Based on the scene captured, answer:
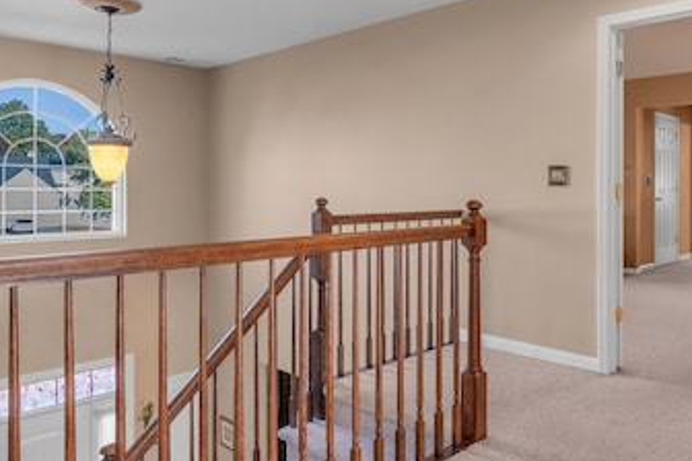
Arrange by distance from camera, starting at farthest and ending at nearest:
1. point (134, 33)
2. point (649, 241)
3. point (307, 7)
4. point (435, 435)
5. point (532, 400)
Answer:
point (649, 241), point (134, 33), point (307, 7), point (532, 400), point (435, 435)

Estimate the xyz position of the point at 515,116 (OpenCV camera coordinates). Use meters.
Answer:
(1.10, -0.74, 3.78)

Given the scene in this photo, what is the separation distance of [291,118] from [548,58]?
2707 millimetres

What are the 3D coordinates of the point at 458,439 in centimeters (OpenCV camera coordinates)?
(48, 87, 260)

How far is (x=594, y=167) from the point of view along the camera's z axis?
3363mm

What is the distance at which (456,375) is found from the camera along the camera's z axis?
2635 millimetres

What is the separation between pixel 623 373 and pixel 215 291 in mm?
4311

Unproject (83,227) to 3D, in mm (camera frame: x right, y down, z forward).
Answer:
(-2489, -51, 6043)

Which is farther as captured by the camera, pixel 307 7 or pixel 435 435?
pixel 307 7

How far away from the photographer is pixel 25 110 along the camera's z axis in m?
5.61

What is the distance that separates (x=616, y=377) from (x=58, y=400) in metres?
4.65

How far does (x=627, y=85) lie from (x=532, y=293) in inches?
186

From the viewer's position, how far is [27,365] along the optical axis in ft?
17.9

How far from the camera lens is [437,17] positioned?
13.9 feet

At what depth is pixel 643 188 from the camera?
722 cm

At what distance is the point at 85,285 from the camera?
5.71 m

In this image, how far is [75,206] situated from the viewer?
598 centimetres

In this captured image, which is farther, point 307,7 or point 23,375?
point 23,375

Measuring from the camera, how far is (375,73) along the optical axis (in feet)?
15.6

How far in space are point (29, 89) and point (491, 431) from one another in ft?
16.4

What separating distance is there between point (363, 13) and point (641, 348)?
306 centimetres

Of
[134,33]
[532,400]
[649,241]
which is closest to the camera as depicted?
[532,400]

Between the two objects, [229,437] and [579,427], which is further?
[229,437]
